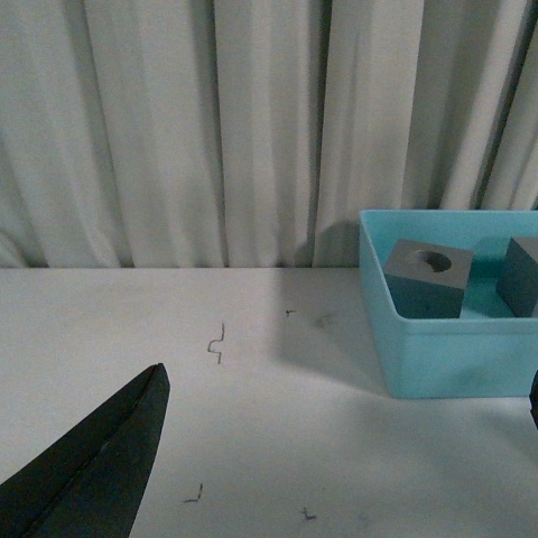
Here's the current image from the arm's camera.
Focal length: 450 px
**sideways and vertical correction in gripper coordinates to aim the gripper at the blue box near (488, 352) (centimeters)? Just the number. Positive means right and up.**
15.8, -18.7

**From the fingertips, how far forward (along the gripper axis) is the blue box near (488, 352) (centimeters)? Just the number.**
23.0

